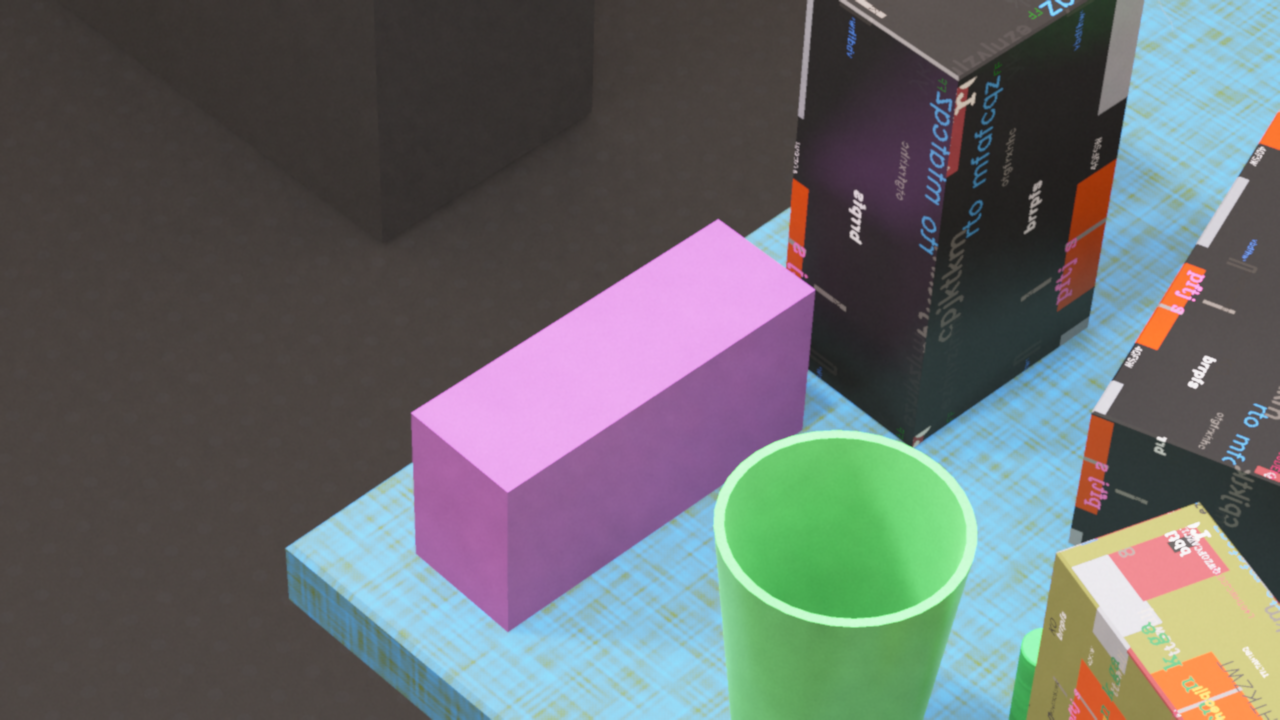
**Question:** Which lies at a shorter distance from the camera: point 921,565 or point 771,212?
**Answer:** point 921,565

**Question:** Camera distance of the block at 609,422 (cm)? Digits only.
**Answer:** 105.6

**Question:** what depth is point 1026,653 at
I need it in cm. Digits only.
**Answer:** 101.6

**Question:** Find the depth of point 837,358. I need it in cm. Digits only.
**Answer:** 115.2

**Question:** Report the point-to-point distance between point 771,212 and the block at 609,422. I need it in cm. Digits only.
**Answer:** 133.2

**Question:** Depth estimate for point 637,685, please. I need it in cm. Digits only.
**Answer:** 106.8

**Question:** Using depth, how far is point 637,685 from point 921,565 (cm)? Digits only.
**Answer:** 11.4

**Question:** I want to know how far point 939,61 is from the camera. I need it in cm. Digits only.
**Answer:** 103.2

